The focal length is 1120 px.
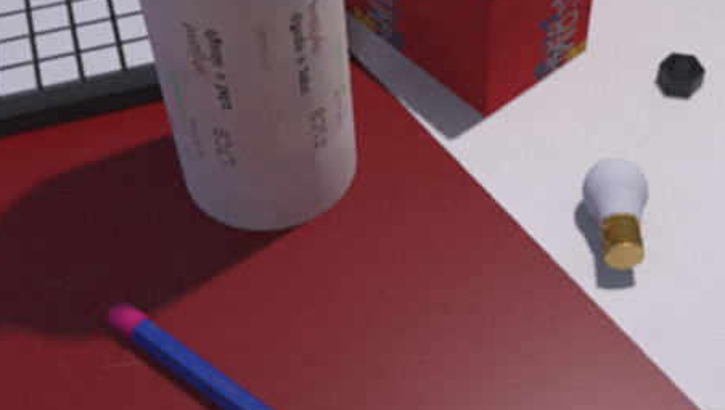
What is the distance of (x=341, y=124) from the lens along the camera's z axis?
0.464 metres

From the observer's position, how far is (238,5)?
38.7cm

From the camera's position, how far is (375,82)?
53.6 cm

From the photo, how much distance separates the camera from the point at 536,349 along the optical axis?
1.438ft

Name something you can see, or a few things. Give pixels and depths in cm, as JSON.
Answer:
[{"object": "nut", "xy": [680, 66], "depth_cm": 52.6}, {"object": "bulb", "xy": [618, 209], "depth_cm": 45.1}]

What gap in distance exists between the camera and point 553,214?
18.89 inches
